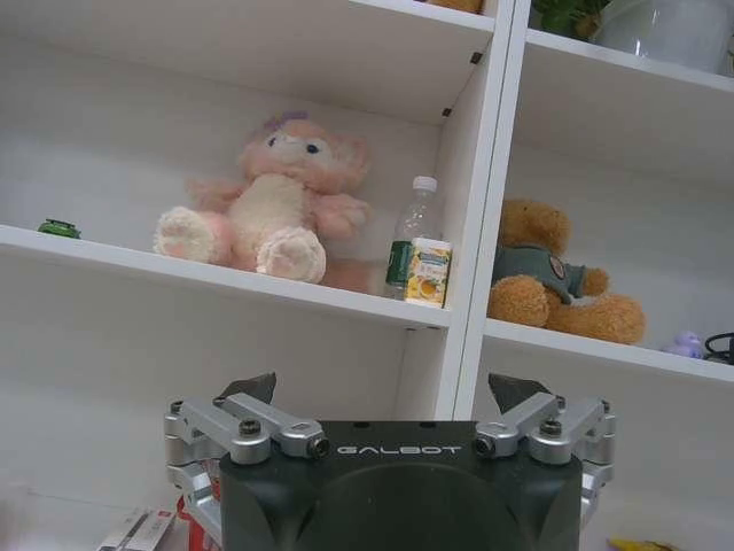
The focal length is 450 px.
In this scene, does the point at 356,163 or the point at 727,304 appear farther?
the point at 727,304

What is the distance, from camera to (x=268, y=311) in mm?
691

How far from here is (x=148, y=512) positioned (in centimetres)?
59.2

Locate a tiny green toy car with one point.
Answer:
(57, 227)

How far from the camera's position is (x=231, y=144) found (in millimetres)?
715

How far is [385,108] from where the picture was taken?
72.2 cm

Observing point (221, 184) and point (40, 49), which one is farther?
point (40, 49)

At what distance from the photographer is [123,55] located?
27.59 inches

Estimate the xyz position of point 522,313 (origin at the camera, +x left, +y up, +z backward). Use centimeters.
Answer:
(-17.7, -3.9, -49.3)

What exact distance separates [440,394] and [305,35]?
1.564 ft

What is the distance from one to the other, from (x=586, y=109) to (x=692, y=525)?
0.669 meters

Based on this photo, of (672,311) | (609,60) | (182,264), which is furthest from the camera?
(672,311)

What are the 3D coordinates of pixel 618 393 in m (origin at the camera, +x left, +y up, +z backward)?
(-0.418, -0.187, -0.723)

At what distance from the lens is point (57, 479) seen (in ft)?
2.100

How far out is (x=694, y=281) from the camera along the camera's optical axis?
0.759 metres

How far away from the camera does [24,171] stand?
684 mm

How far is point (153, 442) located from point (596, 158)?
840 mm

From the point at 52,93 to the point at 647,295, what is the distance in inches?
40.29
